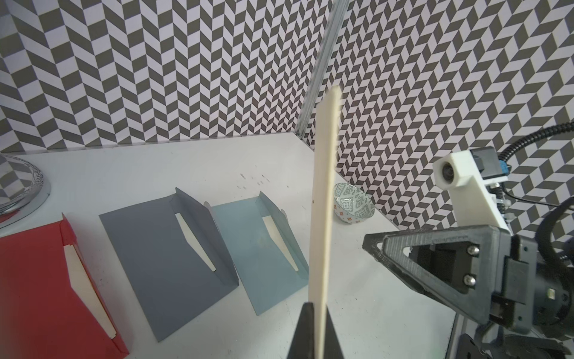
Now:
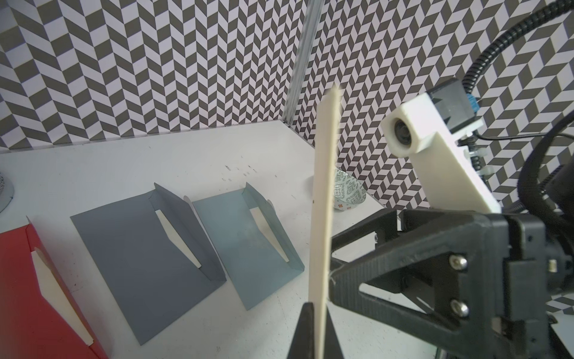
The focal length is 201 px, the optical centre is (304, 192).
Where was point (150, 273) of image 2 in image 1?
[169, 274]
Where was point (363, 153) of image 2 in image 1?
[372, 168]
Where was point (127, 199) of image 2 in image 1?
[149, 201]
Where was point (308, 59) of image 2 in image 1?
[323, 77]
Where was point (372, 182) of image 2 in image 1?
[380, 197]
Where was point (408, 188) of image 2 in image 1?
[416, 205]
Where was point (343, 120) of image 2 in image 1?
[353, 136]
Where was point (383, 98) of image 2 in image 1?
[394, 117]
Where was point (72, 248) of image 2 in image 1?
[100, 245]
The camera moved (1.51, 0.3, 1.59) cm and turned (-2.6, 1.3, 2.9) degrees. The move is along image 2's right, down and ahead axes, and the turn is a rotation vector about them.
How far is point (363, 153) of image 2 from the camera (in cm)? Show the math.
In image 1: (372, 168)
Lens distortion: small
With the camera's turn undone = (372, 168) rotated by (2.6, -1.3, -2.9) degrees = (366, 156)
Shift in x = 366 − 363 = 3 px, too small to triangulate
Depth ≈ 65.0 cm
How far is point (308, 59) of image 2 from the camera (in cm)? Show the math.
In image 1: (323, 77)
Lens distortion: small, but non-square pixels can throw off triangulation
Depth ≈ 69.0 cm
